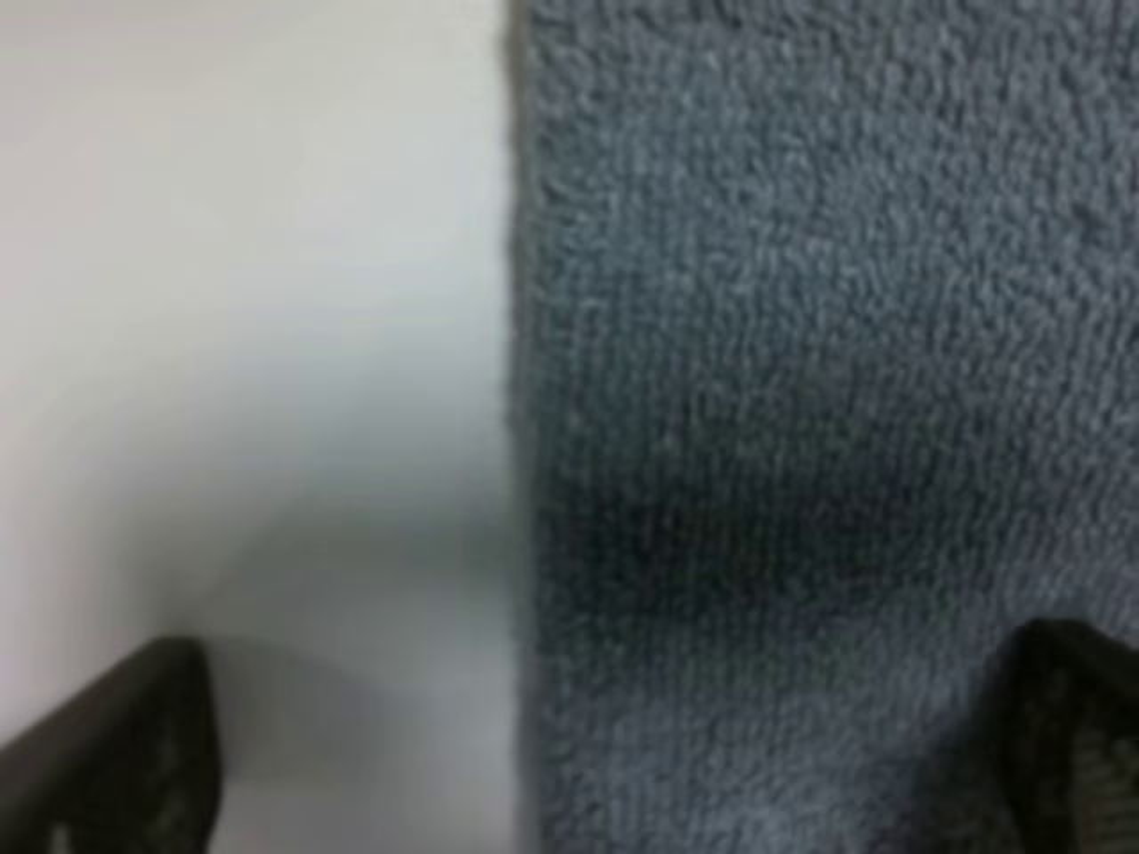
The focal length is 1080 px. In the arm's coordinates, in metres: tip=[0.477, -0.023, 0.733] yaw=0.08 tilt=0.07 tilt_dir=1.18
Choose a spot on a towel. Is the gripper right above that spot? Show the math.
Towel: pixel (527, 356)
Going straight down, the gripper lands at: (596, 698)
Error right in the picture ≈ -0.007 m
Error up in the picture ≈ 0.040 m
Picture right, in the arm's axes = (cos(yaw), sin(yaw)) = (cos(0.08), sin(0.08)) = (0.997, 0.080)
Picture up, in the arm's axes = (-sin(yaw), cos(yaw)) = (-0.080, 0.997)
Move = error right × picture right + error up × picture up = -0.007 × (0.997, 0.080) + 0.040 × (-0.080, 0.997) = (-0.010, 0.039) m
Target = tip + move = (0.477, -0.023) + (-0.010, 0.039) = (0.467, 0.016) m
Length of the move = √((-0.010)² + 0.039²) = 0.040 m
Lined up (within 0.02 m)? 0.040 ≥ 0.02, so no
